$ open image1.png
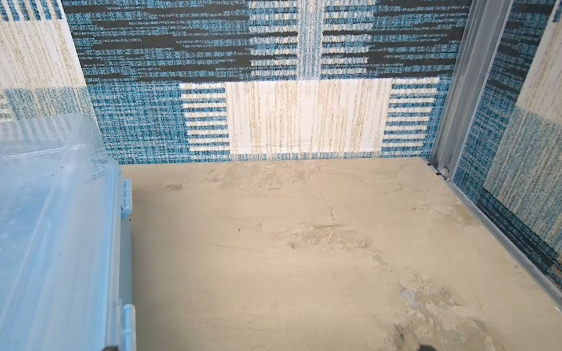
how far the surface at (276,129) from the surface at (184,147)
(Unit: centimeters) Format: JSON {"result_cm": 15.7}
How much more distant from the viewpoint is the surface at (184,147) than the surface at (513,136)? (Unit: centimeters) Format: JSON {"result_cm": 11.1}
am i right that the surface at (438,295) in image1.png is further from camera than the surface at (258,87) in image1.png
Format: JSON {"result": false}
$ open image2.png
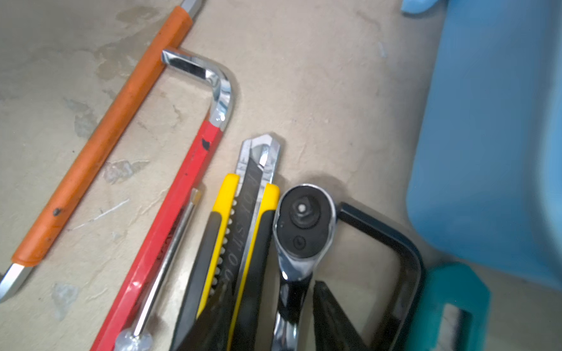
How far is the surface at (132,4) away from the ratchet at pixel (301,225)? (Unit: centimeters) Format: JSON {"result_cm": 17.1}
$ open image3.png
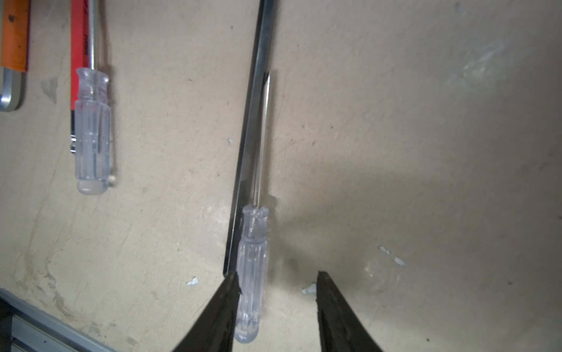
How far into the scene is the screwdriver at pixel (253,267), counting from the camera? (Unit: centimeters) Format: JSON {"result_cm": 11.3}
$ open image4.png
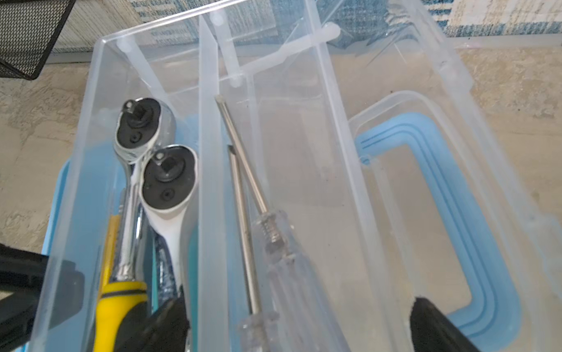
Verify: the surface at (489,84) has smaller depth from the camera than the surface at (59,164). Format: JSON {"result": true}
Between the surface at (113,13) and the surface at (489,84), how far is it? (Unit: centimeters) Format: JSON {"result_cm": 48.6}
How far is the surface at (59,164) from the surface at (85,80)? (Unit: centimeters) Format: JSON {"result_cm": 13.0}
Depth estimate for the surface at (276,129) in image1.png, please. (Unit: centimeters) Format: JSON {"result_cm": 49.5}
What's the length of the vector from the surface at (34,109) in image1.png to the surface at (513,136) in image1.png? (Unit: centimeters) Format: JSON {"result_cm": 68.5}
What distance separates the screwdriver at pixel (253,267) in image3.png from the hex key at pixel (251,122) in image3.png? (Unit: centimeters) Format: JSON {"result_cm": 7.7}
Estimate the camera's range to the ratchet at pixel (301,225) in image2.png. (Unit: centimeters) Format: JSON {"result_cm": 9.0}
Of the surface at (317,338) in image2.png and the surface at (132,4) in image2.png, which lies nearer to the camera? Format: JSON {"result": "surface at (317,338) in image2.png"}
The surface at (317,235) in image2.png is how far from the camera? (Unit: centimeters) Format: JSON {"result_cm": 8.8}
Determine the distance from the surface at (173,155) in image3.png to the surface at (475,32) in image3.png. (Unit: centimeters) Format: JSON {"result_cm": 17.1}
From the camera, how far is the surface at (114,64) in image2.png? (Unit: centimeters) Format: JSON {"result_cm": 13.2}
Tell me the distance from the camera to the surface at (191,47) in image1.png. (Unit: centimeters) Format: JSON {"result_cm": 43.8}
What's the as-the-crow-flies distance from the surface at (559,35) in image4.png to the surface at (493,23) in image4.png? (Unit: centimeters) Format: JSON {"result_cm": 6.4}
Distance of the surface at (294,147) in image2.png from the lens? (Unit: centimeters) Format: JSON {"result_cm": 11.4}
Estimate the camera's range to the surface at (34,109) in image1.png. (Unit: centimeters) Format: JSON {"result_cm": 46.1}
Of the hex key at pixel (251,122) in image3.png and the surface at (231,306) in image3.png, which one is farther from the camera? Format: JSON {"result": "hex key at pixel (251,122) in image3.png"}
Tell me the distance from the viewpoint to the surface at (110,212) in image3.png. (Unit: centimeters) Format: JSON {"result_cm": 14.5}
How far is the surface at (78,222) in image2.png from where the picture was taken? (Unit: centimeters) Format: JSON {"result_cm": 11.8}
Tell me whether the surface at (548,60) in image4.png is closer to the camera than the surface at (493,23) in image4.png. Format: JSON {"result": true}
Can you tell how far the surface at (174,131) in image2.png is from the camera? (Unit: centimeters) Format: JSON {"result_cm": 12.2}
